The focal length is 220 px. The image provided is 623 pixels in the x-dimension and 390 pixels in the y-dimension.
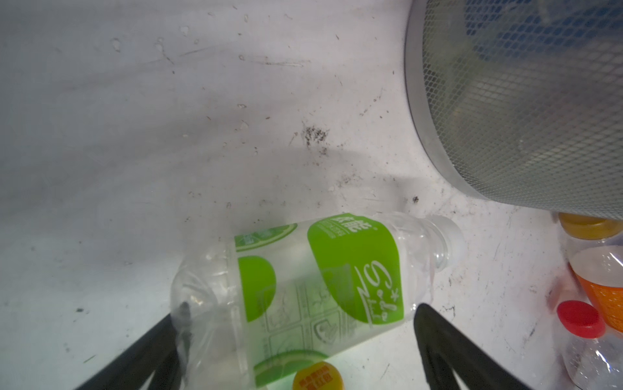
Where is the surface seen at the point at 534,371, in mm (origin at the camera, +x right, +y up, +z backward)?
(265, -194, -254)

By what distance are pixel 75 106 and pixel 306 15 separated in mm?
136

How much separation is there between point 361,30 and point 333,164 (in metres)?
0.09

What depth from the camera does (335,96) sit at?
152mm

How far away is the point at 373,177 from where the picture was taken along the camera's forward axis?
16.6 centimetres

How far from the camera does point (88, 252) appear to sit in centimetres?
11.1

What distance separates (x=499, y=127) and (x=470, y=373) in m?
0.14

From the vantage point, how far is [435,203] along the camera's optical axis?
7.42 inches

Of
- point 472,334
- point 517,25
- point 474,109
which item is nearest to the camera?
point 517,25

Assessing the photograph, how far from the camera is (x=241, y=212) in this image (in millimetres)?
135

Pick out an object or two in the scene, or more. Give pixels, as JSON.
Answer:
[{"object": "green-labelled clear bottle", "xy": [320, 287]}]

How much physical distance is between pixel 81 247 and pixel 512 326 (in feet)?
1.22

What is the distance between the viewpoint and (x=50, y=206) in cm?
10.5

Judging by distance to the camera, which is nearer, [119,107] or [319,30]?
[119,107]

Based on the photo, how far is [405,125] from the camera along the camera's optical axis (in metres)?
0.17

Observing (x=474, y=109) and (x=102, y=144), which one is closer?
(x=102, y=144)

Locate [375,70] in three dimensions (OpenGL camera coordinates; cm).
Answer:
(5.2, 8.4, -16.2)

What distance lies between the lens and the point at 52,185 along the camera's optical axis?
10.5 cm
